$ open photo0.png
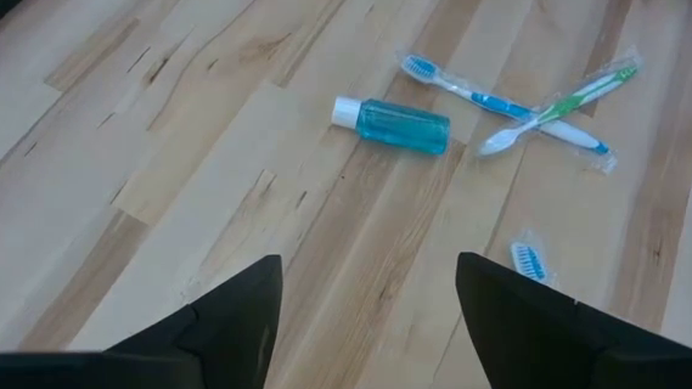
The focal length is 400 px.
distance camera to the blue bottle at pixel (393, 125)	303mm
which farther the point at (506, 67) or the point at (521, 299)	The point at (506, 67)
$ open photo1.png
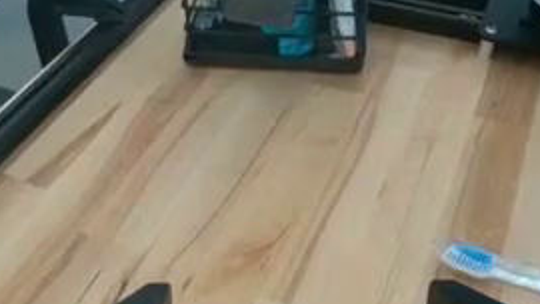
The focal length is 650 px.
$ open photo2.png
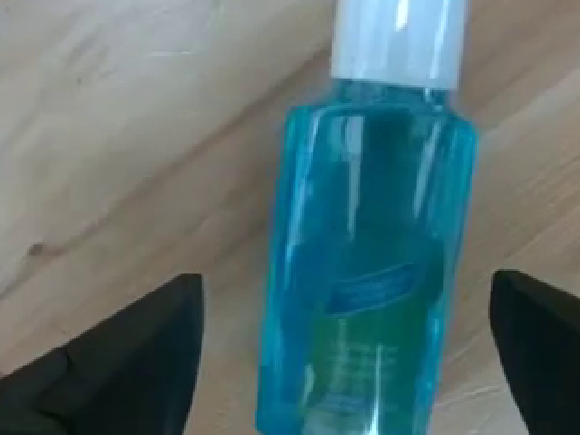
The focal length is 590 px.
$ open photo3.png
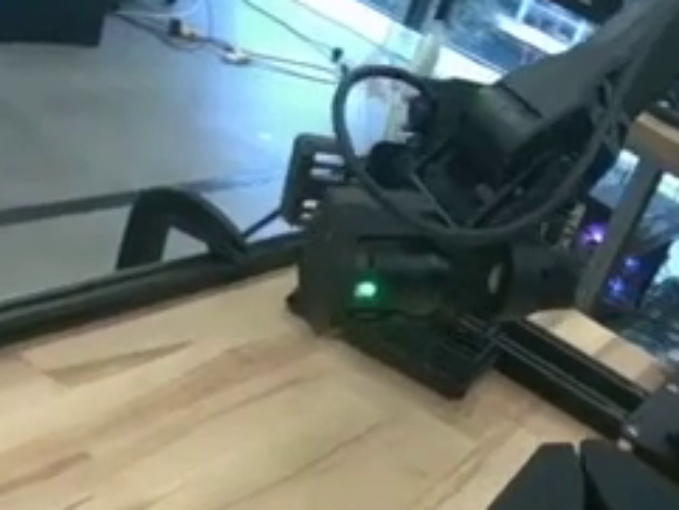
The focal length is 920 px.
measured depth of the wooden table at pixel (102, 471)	497mm
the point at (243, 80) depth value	4150mm
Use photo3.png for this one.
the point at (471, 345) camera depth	696mm
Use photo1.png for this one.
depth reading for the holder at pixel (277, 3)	505mm
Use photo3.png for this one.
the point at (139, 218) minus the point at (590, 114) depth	278mm
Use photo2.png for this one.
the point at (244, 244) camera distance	121mm
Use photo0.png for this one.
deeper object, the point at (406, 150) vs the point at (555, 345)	The point at (406, 150)
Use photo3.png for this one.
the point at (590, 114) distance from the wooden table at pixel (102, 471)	314mm
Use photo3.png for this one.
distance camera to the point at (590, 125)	466mm
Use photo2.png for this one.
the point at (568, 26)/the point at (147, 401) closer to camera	The point at (147, 401)
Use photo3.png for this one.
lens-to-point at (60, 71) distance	3508mm
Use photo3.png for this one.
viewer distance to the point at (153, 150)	3141mm
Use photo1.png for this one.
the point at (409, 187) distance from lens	461mm
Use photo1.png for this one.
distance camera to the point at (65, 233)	432mm
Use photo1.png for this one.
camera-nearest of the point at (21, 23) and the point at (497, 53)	The point at (497, 53)
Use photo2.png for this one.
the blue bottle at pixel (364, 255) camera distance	99mm
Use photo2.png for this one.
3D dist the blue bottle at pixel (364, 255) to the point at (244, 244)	31mm
